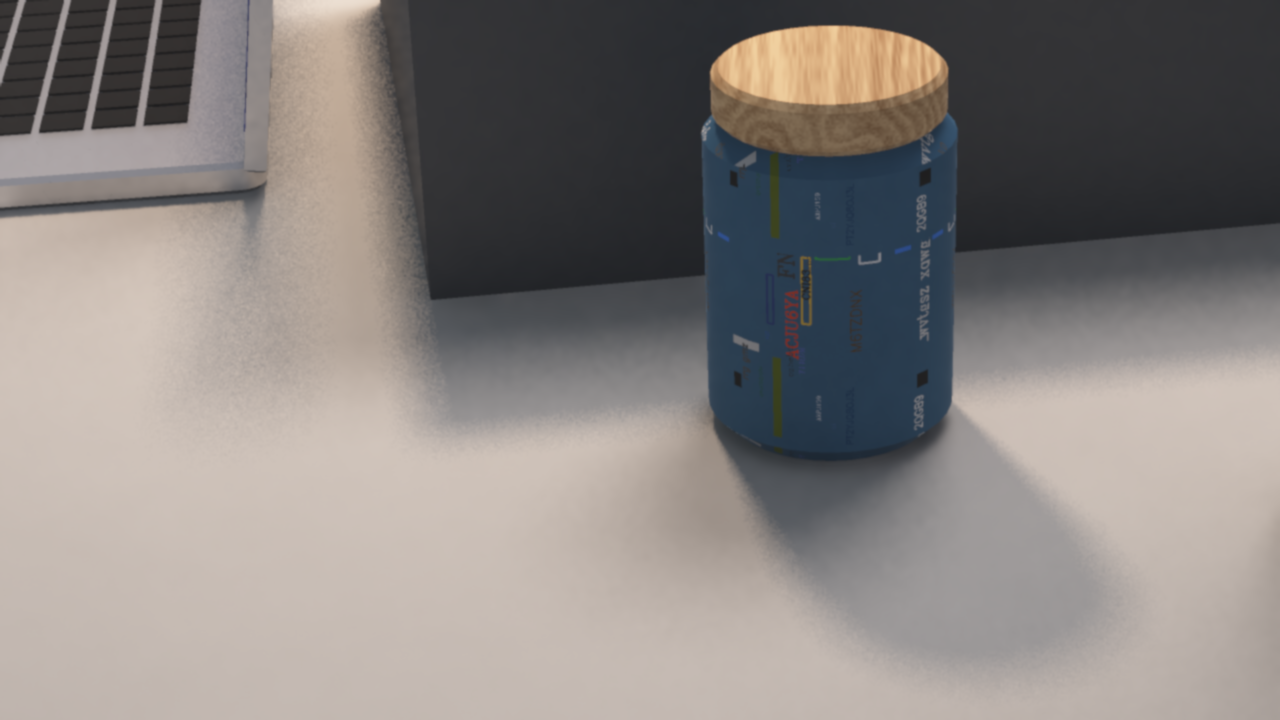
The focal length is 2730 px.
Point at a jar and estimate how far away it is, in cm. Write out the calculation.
Location: (830, 241)
Endpoints: (829, 26), (829, 460)
Size in the image = 460 − 26 = 434 px
Physical size ≈ 12.4 cm
Depth = focal length × physical size ÷ size in the image = 2730 × 12.4 ÷ 434 = 78.0 cm
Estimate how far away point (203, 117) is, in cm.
100.9
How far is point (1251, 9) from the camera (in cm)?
88.4
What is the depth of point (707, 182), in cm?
76.6
